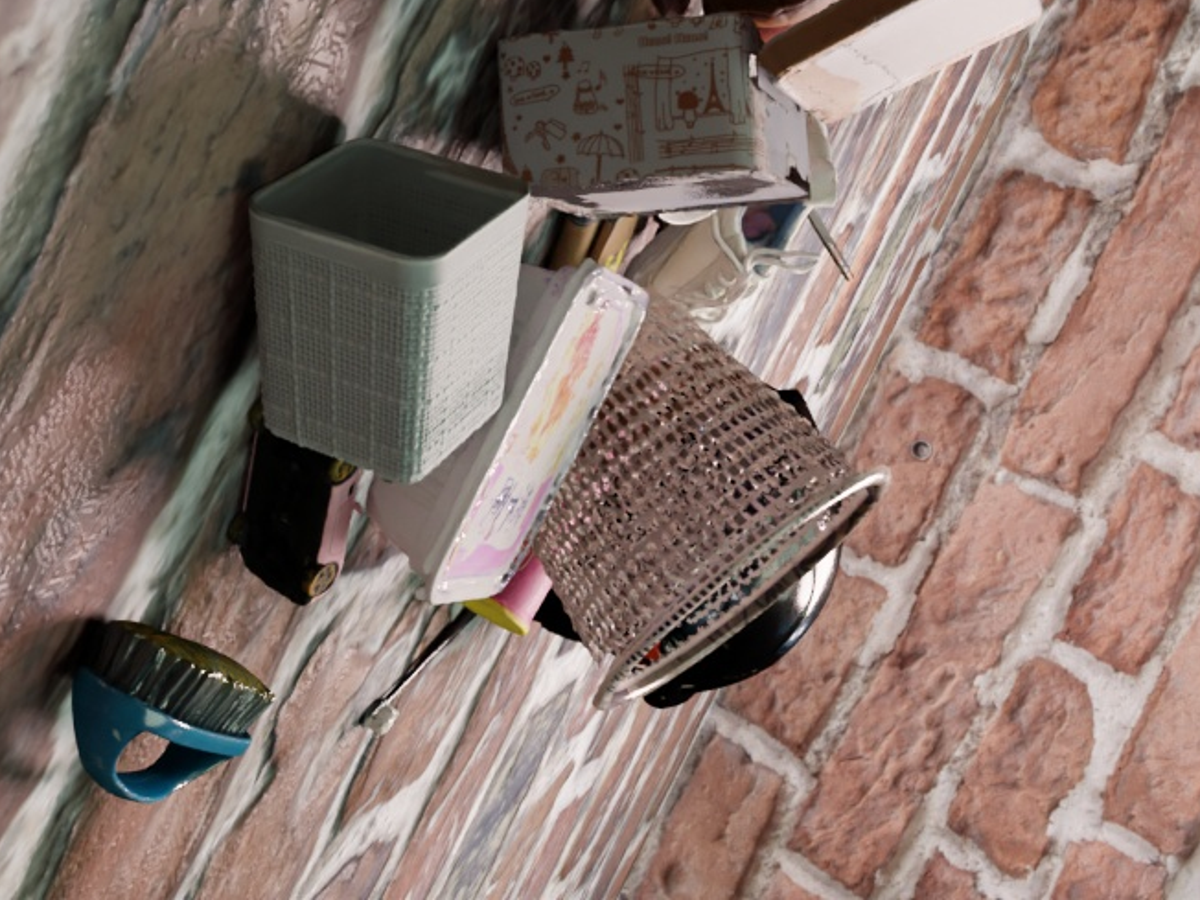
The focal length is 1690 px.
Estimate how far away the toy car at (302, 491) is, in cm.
78.1
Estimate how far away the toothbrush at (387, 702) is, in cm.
119.7
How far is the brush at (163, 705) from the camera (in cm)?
75.3
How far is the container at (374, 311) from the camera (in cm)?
70.4
